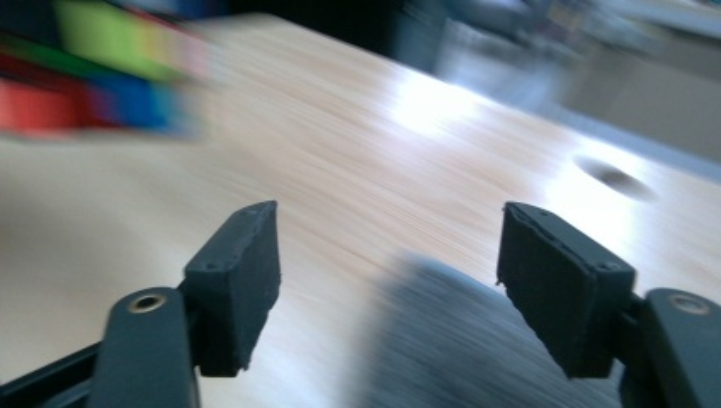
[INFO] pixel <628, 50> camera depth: 48.6 in
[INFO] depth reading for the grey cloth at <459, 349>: 7.5 in
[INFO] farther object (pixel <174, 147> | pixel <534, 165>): pixel <534, 165>
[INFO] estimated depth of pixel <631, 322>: 2.6 in
